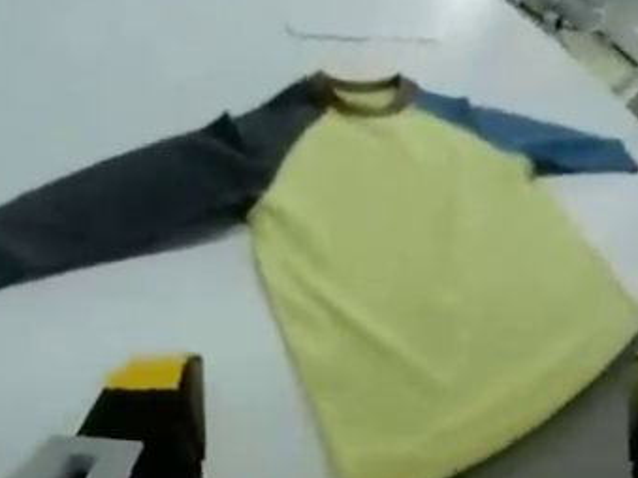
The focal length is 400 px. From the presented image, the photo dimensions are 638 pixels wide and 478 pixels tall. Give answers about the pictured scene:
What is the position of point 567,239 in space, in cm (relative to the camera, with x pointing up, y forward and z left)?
(-0.7, 39.8, -28.4)

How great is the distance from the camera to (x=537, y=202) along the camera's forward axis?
1.399ft

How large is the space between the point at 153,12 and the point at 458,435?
70.1 cm

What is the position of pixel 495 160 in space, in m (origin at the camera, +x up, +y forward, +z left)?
(0.096, 0.455, -0.219)

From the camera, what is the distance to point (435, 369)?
293 millimetres

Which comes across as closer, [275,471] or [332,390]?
[275,471]

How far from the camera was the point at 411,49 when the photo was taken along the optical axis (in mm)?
604

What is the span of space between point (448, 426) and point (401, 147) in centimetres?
30.3

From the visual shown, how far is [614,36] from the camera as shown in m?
3.539

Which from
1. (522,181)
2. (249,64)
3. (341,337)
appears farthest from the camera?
(249,64)

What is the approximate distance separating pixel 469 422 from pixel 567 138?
49.0cm

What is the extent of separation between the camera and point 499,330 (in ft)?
1.051

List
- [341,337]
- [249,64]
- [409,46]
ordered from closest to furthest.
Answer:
[341,337] → [249,64] → [409,46]

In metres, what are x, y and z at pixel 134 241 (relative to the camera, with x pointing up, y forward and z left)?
(-0.006, 0.316, 0.159)

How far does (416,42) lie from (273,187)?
0.445 meters

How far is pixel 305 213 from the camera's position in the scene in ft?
1.188

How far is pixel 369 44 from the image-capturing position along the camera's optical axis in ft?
1.930

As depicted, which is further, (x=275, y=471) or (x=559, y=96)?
(x=559, y=96)

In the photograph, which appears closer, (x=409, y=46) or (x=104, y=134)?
(x=104, y=134)

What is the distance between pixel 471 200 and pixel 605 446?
0.297 meters

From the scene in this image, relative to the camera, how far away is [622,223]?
436 mm

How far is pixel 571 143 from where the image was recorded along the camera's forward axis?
0.523 metres

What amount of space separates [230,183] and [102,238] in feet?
0.434
